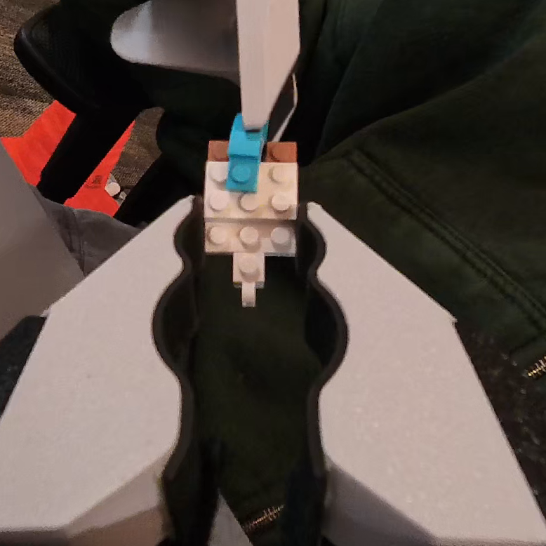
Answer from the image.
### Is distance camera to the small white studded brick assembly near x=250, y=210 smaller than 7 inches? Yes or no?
Yes

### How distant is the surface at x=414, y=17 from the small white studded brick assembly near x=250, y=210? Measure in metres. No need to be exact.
0.21 metres

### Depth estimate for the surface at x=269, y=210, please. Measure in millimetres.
145 millimetres

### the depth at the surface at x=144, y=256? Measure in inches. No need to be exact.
4 inches

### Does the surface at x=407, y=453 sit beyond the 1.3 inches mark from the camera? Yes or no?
Yes

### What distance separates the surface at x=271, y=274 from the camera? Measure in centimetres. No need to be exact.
31 centimetres

